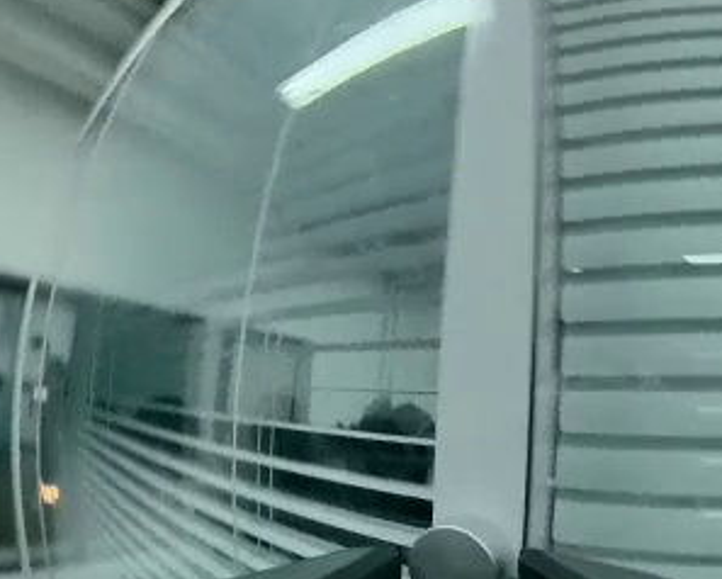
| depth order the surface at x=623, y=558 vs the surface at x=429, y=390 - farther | the surface at x=429, y=390 |
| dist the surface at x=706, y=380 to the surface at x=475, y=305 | 91 millimeters |
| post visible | yes |
